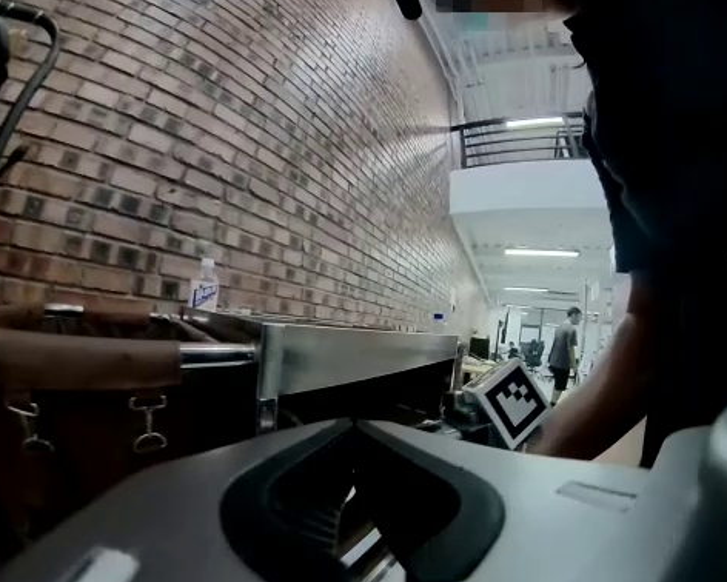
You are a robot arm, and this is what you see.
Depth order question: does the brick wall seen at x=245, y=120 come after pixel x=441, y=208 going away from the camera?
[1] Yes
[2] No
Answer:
2
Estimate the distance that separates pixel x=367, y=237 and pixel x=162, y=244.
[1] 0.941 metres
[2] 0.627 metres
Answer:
1
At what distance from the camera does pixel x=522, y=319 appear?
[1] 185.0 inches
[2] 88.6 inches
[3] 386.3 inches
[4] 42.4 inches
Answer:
1
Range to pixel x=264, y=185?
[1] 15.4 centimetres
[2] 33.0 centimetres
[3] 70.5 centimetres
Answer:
3
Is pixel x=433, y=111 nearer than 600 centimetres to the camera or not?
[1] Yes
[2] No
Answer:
1
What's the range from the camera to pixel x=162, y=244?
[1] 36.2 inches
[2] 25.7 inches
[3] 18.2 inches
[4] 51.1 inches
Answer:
3
